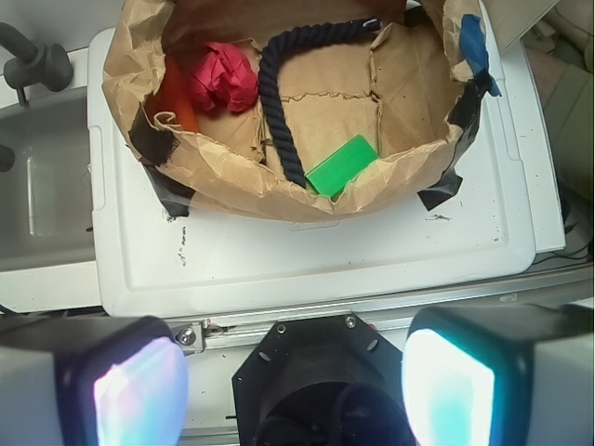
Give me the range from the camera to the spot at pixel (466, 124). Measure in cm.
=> ~16 cm
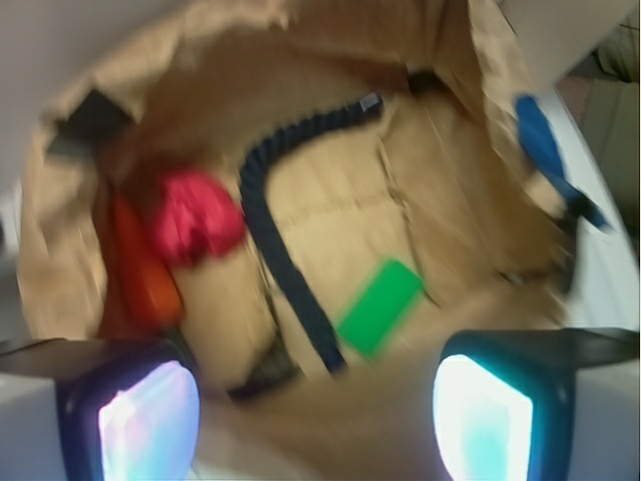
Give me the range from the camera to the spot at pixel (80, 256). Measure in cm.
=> ~14 cm
